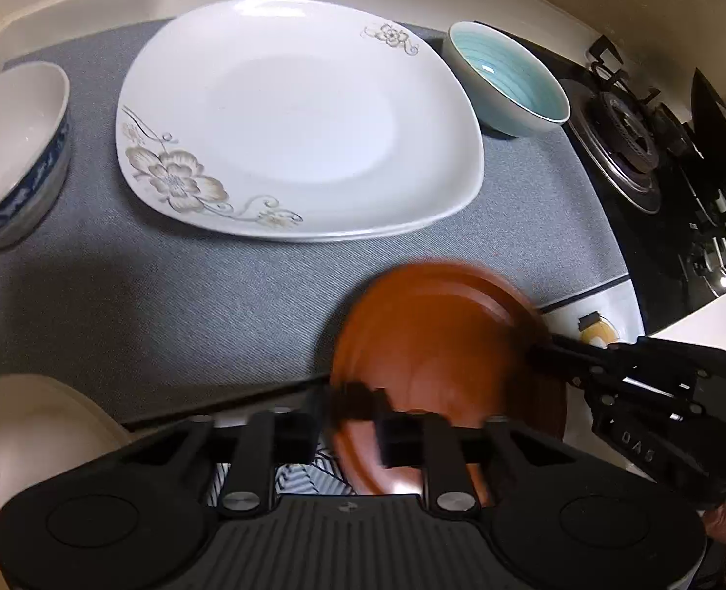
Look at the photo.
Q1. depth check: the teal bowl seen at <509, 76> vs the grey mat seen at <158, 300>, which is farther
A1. The teal bowl.

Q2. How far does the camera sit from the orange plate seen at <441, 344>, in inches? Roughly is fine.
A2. Around 6 in.

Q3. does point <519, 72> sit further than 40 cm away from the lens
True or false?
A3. False.

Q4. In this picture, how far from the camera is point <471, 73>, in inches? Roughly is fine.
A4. Around 8 in.

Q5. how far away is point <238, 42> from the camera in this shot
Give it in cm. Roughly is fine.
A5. Around 18 cm.

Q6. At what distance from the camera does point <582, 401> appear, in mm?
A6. Around 194 mm.

